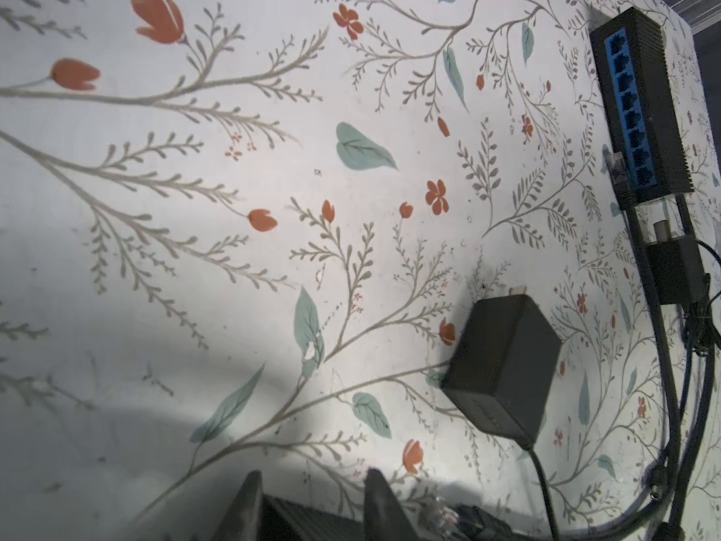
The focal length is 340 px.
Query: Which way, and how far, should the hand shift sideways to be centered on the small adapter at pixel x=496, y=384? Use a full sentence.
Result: The TCP must translate sideways to align with the small adapter at pixel x=496, y=384, by 72 millimetres to the right.
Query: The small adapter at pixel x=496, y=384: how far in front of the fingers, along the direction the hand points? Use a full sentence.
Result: Measured along the approach axis, the fingertips are short of the small adapter at pixel x=496, y=384 by 40 millimetres.
